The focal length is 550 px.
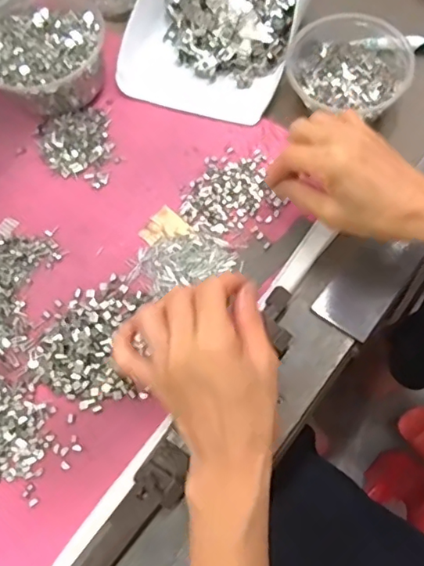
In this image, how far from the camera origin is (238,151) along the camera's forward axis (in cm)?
48.4

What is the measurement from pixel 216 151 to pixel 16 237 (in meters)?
0.186

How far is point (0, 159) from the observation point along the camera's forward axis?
20.43 inches

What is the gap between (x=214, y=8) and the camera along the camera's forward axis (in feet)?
1.643

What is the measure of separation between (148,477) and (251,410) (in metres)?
0.102

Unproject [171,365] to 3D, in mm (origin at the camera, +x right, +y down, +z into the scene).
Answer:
(-24, 50, 340)

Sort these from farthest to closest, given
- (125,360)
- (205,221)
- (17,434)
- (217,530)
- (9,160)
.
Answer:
(9,160) > (205,221) > (17,434) > (125,360) > (217,530)

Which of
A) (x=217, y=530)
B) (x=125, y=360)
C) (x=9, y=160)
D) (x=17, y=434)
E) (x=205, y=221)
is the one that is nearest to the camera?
(x=217, y=530)

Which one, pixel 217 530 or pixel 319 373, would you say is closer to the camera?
pixel 217 530

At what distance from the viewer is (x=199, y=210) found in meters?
0.464

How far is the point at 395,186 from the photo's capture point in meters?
0.358

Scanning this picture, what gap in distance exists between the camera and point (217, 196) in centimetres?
46.7

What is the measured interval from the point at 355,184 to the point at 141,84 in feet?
0.845

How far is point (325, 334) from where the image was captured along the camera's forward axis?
425 mm

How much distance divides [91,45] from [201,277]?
22.6 cm

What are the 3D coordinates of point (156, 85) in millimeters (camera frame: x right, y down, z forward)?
(-52, -187, 519)

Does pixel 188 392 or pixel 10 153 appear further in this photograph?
pixel 10 153

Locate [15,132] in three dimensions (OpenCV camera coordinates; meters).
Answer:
(-0.183, -0.141, 0.524)

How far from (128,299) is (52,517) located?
0.538ft

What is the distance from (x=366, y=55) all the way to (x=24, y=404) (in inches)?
16.41

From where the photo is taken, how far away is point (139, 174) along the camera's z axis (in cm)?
48.9

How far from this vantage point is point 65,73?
0.476 m

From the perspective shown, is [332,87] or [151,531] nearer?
[151,531]
